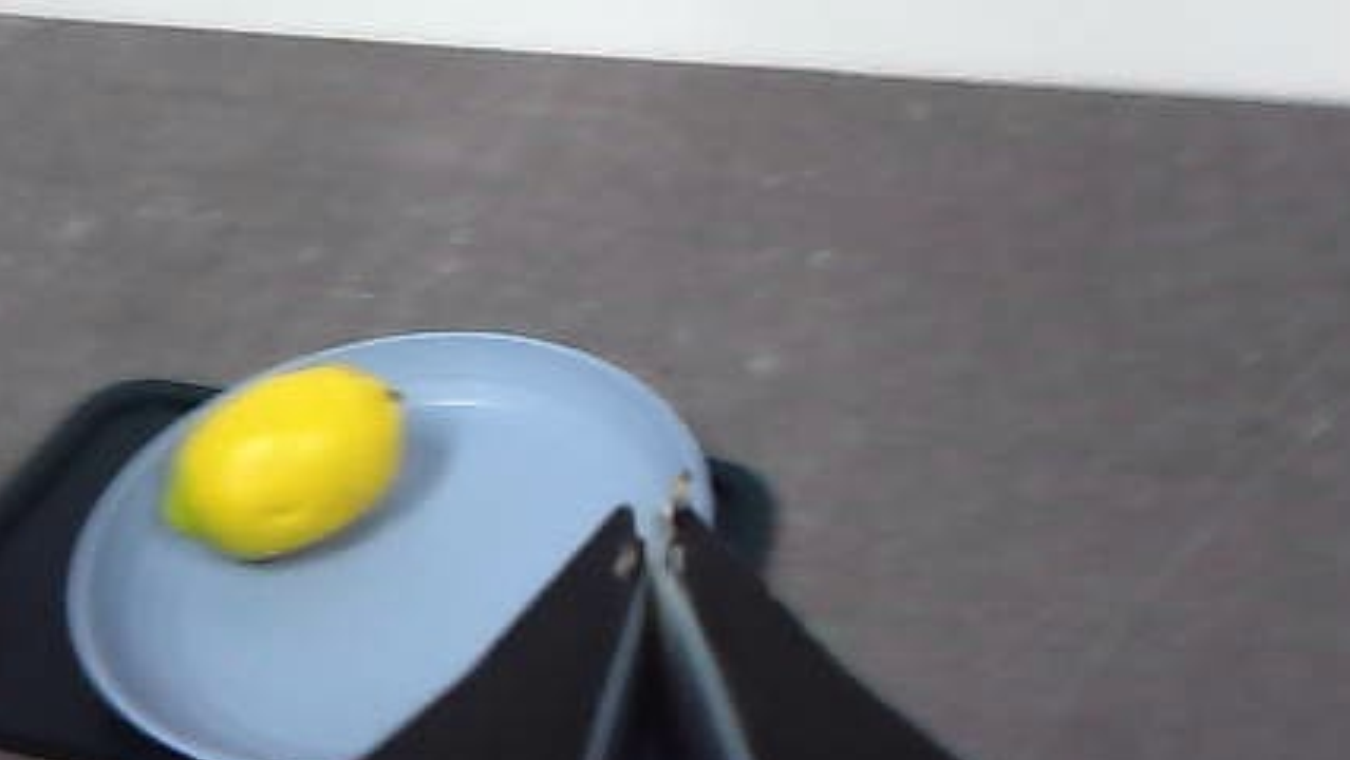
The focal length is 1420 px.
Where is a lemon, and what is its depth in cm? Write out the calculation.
Location: (293, 454)
Edges: (170, 518), (400, 404)
Span in the image = √((400 - 170)² + (518 - 404)²) = 257 px
Real span ≈ 8.0 cm
Depth = focal length × real span / span in the image = 1420 × 8.0 / 257 = 44.2 cm
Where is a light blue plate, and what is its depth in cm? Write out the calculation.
Location: (270, 669)
Edges: (110, 700), (599, 361)
Span in the image = √((599 - 110)² + (700 - 361)²) = 595 px
Real span ≈ 19.8 cm
Depth = focal length × real span / span in the image = 1420 × 19.8 / 595 = 47.3 cm
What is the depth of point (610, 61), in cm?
81.3
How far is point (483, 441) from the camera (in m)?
0.520
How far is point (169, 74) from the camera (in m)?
0.806
